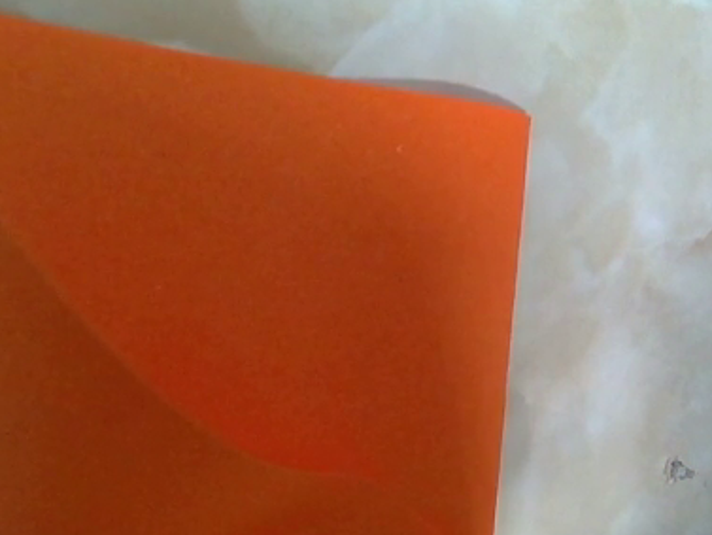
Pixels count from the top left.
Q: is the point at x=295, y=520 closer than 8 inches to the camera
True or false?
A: true
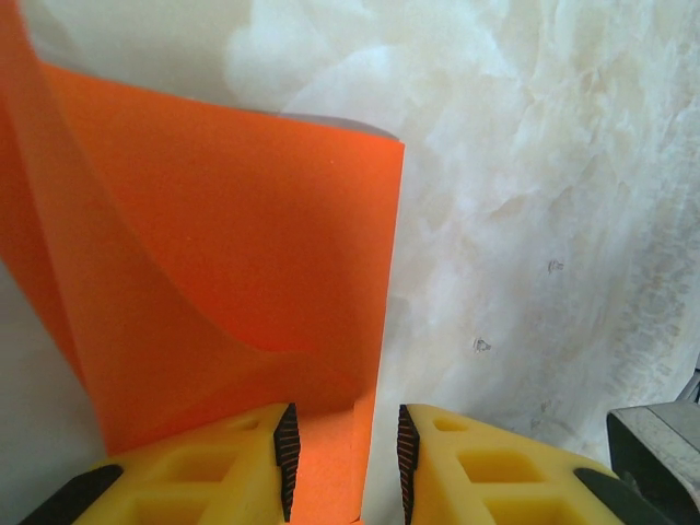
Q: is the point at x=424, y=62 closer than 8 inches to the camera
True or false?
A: true
